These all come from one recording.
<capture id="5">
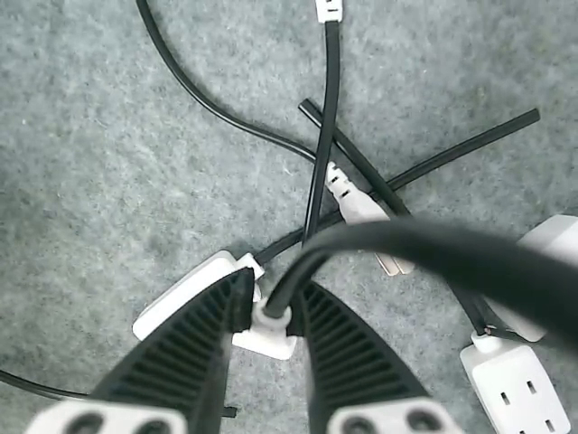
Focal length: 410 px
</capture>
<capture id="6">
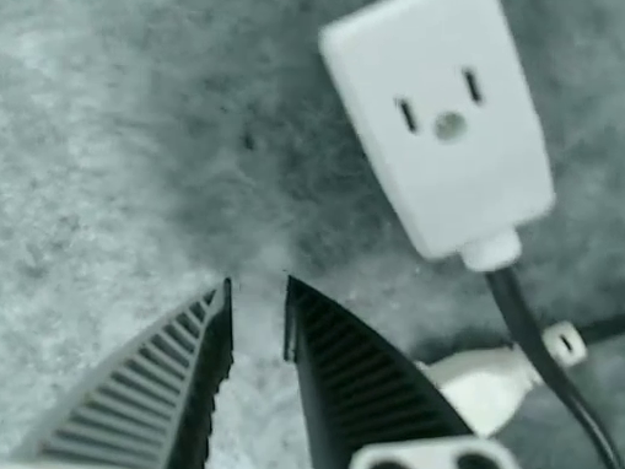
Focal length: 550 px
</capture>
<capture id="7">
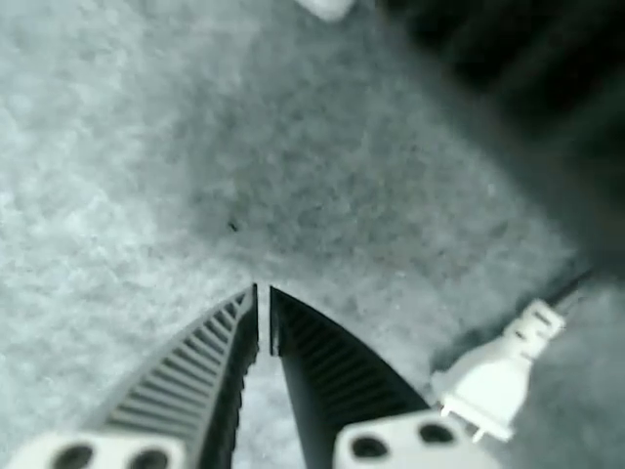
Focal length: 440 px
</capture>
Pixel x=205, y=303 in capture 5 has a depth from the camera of 0.109 m.
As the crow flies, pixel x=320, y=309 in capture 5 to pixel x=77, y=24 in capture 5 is 0.149 m.
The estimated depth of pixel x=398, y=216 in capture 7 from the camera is 0.122 m.
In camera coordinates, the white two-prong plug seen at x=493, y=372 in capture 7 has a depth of 0.122 m.
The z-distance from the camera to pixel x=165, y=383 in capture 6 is 0.091 m.
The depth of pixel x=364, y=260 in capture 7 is 0.128 m.
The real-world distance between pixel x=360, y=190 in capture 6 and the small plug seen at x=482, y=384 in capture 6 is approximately 0.055 m.
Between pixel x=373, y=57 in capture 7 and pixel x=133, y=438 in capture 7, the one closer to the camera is pixel x=133, y=438 in capture 7.
